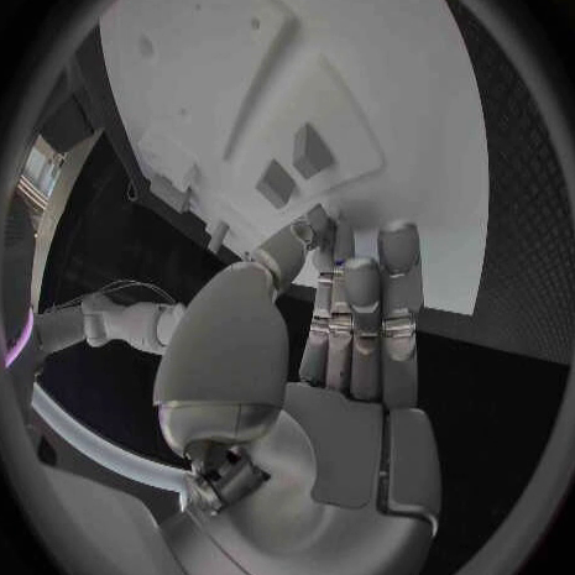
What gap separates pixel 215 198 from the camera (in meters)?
0.20

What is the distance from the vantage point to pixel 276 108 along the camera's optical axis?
0.08m

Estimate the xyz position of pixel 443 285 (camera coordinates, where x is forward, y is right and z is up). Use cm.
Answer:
(11.5, 14.2, 0.2)

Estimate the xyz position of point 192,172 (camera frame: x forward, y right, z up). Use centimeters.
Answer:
(15.5, -10.7, 10.3)

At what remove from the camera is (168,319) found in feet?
1.24

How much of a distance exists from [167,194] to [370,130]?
251mm

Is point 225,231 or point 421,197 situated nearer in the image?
point 421,197

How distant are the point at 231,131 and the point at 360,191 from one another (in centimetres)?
9.0

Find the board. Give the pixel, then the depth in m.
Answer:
[402,140], 0.056 m

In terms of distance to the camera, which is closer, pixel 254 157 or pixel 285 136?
pixel 285 136

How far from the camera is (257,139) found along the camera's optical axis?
90 mm

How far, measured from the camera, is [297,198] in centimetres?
12.3

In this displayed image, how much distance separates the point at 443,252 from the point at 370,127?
0.09 metres

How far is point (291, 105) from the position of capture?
0.06 metres

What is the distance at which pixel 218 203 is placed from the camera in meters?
0.19

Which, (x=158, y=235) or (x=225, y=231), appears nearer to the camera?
(x=225, y=231)

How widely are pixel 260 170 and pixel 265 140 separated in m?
0.03

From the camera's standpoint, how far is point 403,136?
2.14 inches
